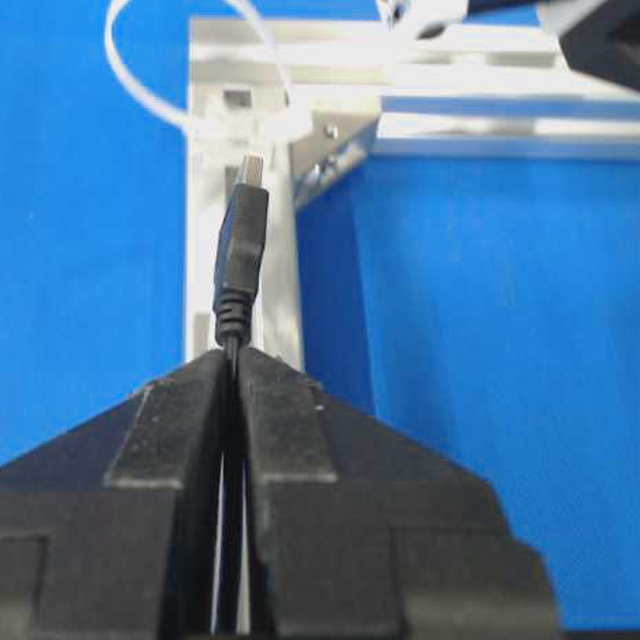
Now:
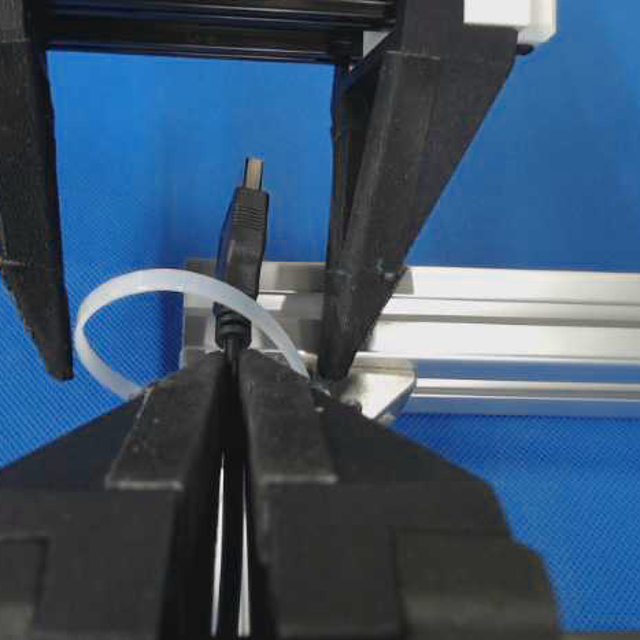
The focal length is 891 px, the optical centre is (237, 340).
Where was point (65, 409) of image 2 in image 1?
[93, 155]
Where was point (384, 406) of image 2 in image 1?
[356, 134]
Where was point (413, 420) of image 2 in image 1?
[382, 162]
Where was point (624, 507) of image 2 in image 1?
[555, 226]
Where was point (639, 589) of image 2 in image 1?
[563, 284]
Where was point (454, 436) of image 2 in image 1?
[416, 174]
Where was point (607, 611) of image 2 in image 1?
[536, 299]
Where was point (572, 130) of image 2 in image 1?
out of view
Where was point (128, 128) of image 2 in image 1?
out of view
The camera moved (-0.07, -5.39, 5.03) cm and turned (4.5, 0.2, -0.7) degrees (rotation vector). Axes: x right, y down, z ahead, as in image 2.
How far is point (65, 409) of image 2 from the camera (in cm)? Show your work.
In image 1: (93, 155)
Lens distortion: small
With the camera's turn undone = (93, 155) rotated by (-4.5, -0.2, 0.7) degrees = (94, 225)
Parallax in y = 225 − 409 = -184 px
Pixels from centre = 225 − 340 = -115 px
Depth = (focal length × move down − pixels from centre × move ahead) / parallax = (891 × (-5.39) − (-115) × 5.03) / (-184) = (-4802.49 − (-578.45)) / (-184) = -4224.04 / (-184) = 23.0 cm
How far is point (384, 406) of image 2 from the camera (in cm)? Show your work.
In image 1: (356, 134)
Lens distortion: small
With the camera's turn undone = (356, 134) rotated by (-4.5, -0.2, 0.7) degrees = (353, 208)
Parallax in y = 208 − 406 = -198 px
Pixels from centre = 208 − 340 = -132 px
Depth = (focal length × move down − pixels from centre × move ahead) / parallax = (891 × (-5.39) − (-132) × 5.03) / (-198) = (-4802.49 − (-663.96)) / (-198) = -4138.53 / (-198) = 20.9 cm
